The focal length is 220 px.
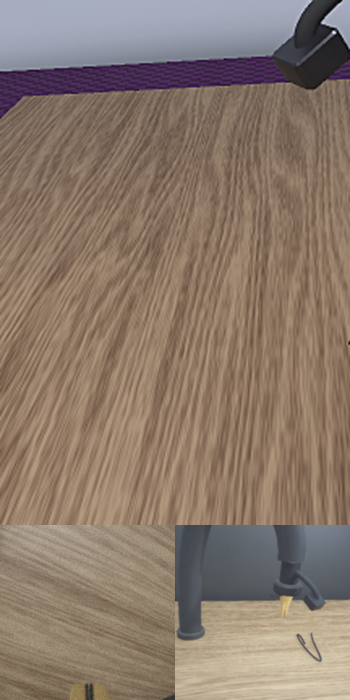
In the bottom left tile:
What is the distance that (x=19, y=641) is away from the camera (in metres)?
0.240

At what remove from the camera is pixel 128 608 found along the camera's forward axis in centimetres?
22.1

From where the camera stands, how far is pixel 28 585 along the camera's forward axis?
199mm

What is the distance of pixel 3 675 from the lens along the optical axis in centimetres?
27.7

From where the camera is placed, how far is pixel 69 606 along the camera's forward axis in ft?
0.706

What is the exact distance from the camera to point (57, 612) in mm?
219

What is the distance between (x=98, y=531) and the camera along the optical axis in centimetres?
17.3

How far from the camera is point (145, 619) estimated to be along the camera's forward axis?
0.231m

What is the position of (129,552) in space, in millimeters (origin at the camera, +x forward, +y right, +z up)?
(185, 38, 53)

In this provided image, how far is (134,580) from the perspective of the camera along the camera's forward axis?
0.202m
